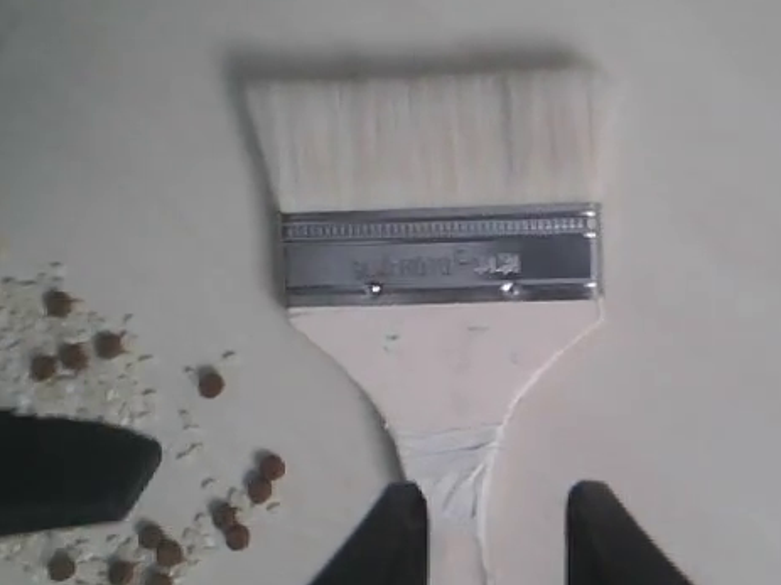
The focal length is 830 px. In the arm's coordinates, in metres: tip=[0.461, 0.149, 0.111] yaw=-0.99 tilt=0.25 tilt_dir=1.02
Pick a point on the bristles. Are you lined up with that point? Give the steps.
Bristles: pixel (430, 135)
Where the gripper would land: (531, 358)
Gap right in the picture ≈ -0.033 m
Gap up in the picture ≈ 0.067 m
Picture right, in the arm's axes = (cos(yaw), sin(yaw)) = (cos(-0.99), sin(-0.99)) = (0.549, -0.836)
Picture up, in the arm's axes = (-sin(yaw), cos(yaw)) = (0.836, 0.549)
Move = gap right × picture right + gap up × picture up = -0.033 × (0.549, -0.836) + 0.067 × (0.836, 0.549) = (0.038, 0.064) m
Target = tip + move = (0.461, 0.149) + (0.038, 0.064) = (0.499, 0.213) m
Distance to move = √(0.038² + 0.064²) = 0.074 m
Lined up (within 0.02 m)? 0.074 ≥ 0.02, so no
